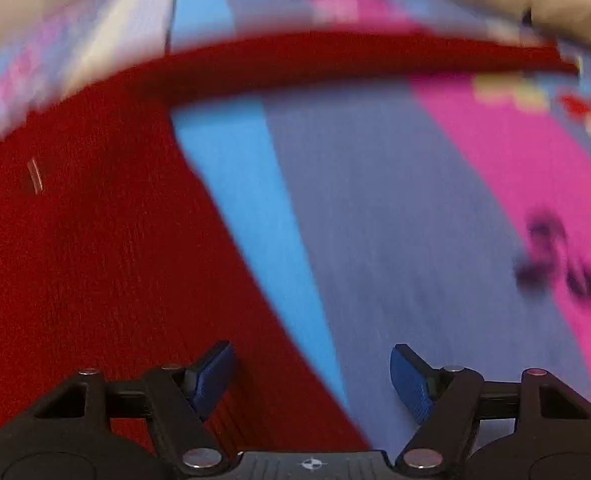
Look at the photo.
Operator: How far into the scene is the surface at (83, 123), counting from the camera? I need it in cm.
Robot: Depth: 29.1cm.
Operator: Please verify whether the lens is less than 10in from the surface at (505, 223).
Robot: Yes.
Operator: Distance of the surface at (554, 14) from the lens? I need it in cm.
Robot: 31.4cm from the camera.
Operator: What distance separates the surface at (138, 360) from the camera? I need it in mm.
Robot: About 172mm.
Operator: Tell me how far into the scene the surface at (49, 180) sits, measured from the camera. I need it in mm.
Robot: It's about 265mm away.
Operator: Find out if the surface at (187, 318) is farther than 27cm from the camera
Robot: No.
